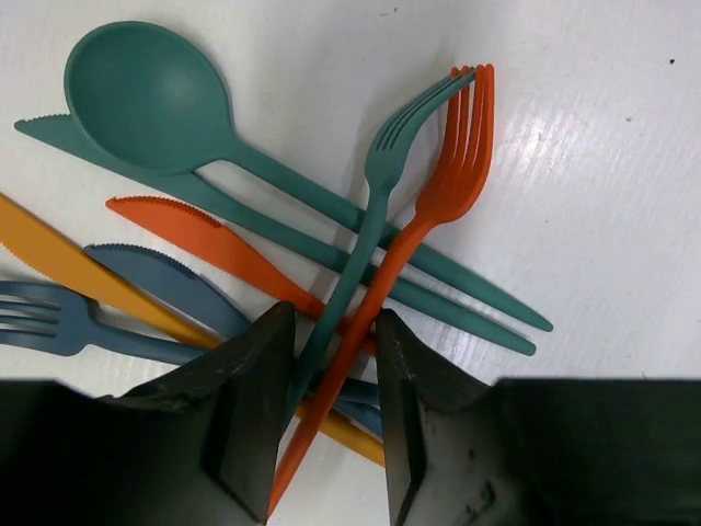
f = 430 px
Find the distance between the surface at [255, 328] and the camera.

Approximately 0.118 metres.

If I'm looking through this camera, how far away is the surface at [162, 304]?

Approximately 0.149 metres.

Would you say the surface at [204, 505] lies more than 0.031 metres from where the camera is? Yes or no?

Yes.

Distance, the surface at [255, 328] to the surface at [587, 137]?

Approximately 0.129 metres.

